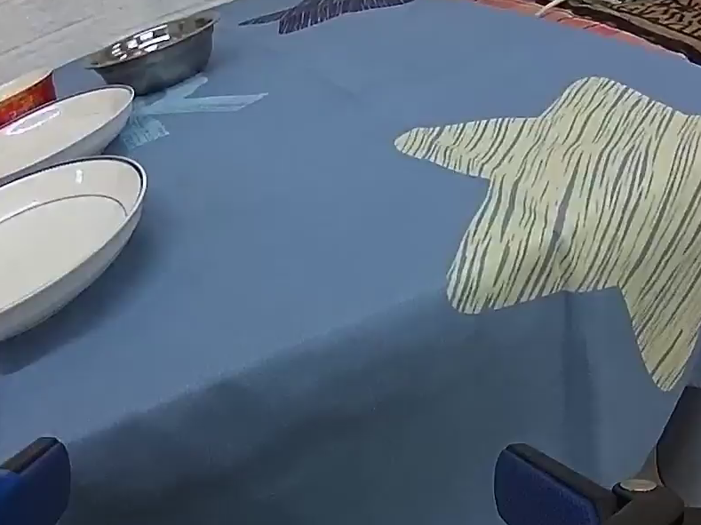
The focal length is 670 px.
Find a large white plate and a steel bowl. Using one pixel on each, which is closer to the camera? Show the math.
Large white plate: pixel (20, 251), depth ≈ 36.6 cm
Steel bowl: pixel (154, 59), depth ≈ 57.4 cm
Depths: 36.6 < 57.4
Closer: large white plate
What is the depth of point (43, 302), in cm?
28.1
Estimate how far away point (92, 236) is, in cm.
35.2
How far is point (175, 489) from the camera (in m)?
0.24
